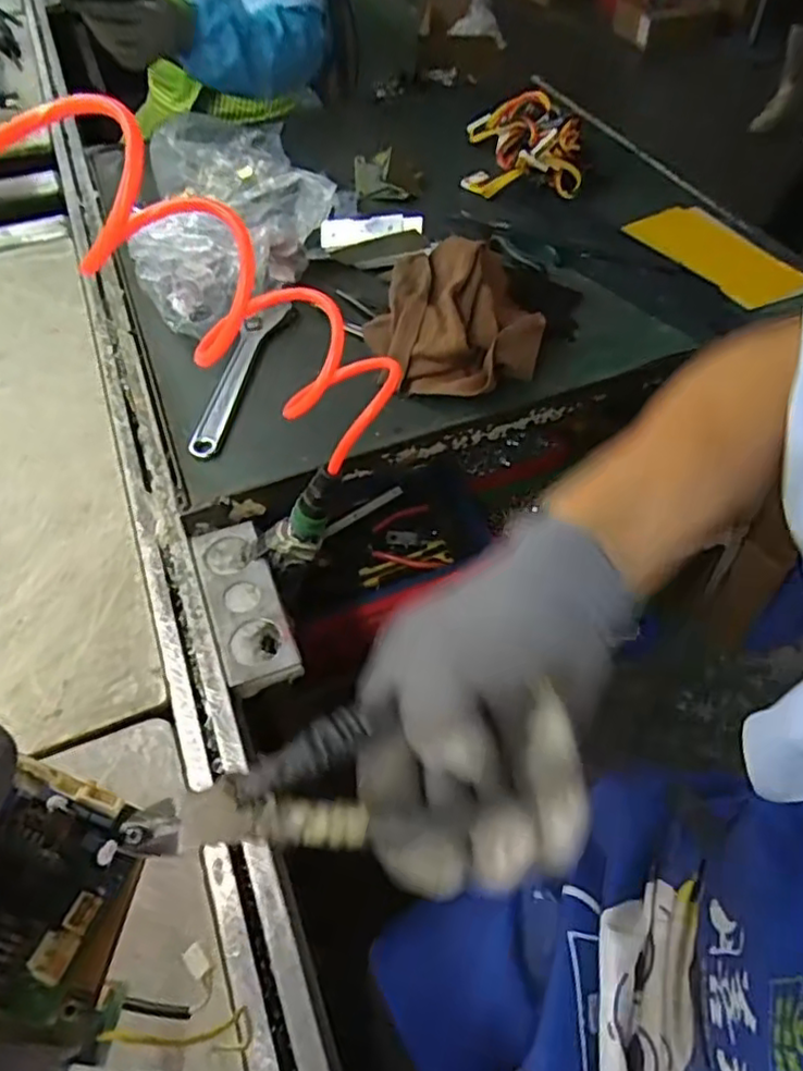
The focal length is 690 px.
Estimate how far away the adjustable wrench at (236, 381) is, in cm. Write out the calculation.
Edge pixels: (273, 307), (194, 458)
Real span across the view ≈ 17.5 cm
Apparent span = √((273 - 194)² + (458 - 307)²) = 170 px
Depth = focal length × real span / apparent span = 690 × 17.5 / 170 = 71.0 cm
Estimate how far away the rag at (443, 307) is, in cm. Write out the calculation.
Edge pixels: (363, 328), (545, 328)
Real span across the view ≈ 19.2 cm
Apparent span = 545 - 363 = 182 px
Depth = focal length × real span / apparent span = 690 × 19.2 / 182 = 72.8 cm
